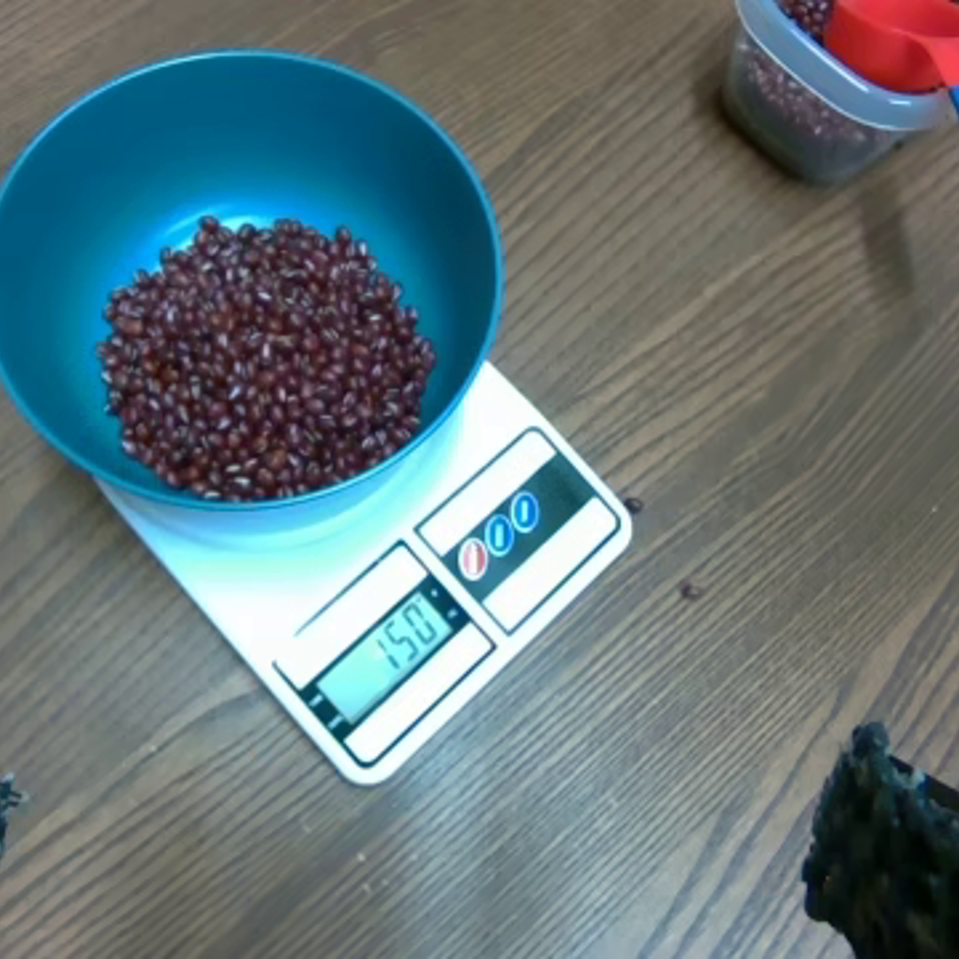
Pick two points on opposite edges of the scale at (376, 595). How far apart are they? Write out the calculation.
Real span ≈ 15.0 cm
Opposite edges: (233, 641), (518, 393)
Apparent span = √((518 − 233)² + (641 − 393)²) = 378 px
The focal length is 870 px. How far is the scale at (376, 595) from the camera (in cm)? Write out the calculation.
Depth = focal length × real span ÷ apparent span = 870 × 15.0 ÷ 378 = 34.5 cm
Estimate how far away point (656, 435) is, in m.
0.382
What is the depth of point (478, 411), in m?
0.353
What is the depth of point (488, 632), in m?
0.333
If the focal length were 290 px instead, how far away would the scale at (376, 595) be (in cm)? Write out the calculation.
Depth = focal length × real span ÷ apparent span = 290 × 15.0 ÷ 378 = 11.5 cm
